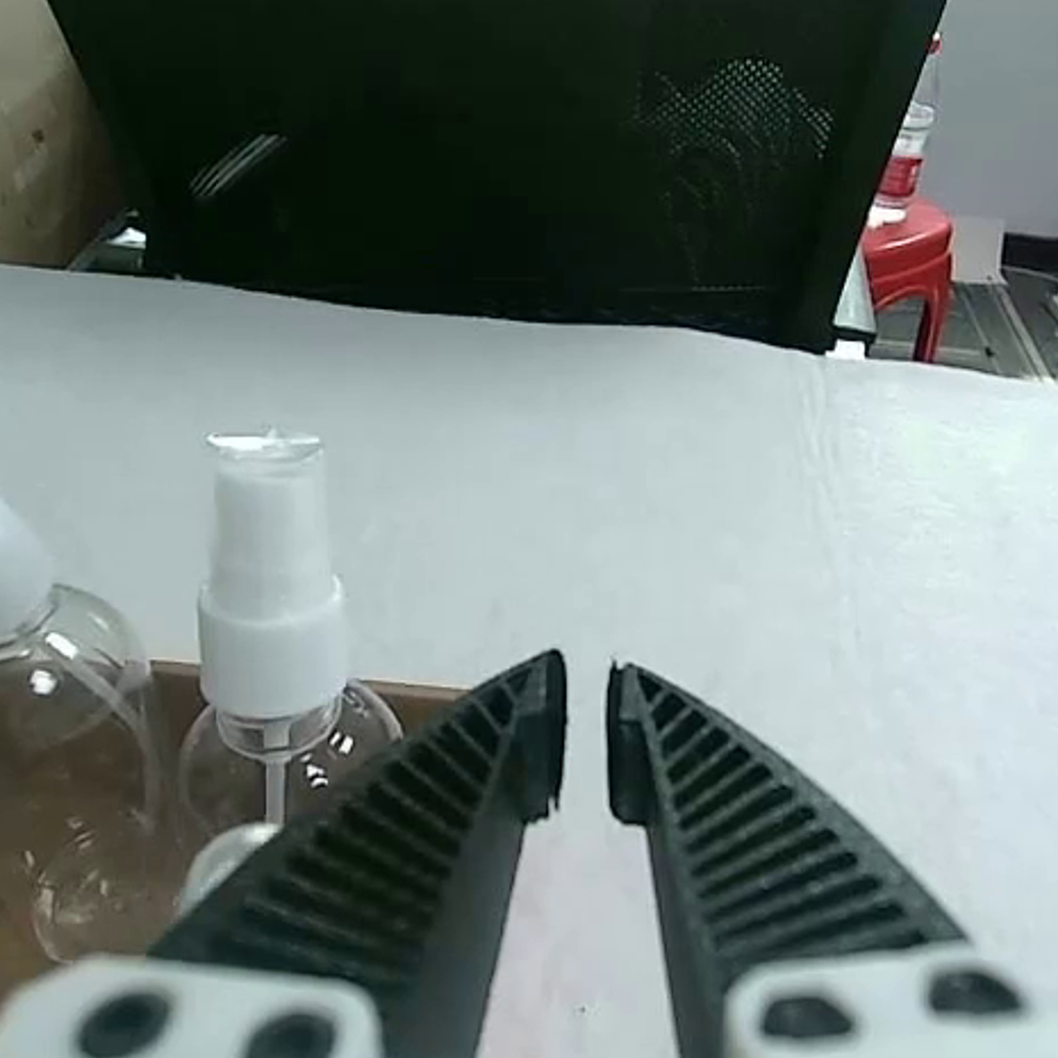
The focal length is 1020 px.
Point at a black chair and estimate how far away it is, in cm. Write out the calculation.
Location: (531, 162)
Endpoints: (124, 164), (886, 164)
Size in the image = 886 - 124 = 762 px
Real size ~ 44.3 cm
Distance from the camera = focal length * real size / size in the image = 1020 * 44.3 / 762 = 59.3 cm
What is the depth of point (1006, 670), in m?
0.354
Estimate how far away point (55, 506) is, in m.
0.356
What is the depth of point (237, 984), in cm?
7.3
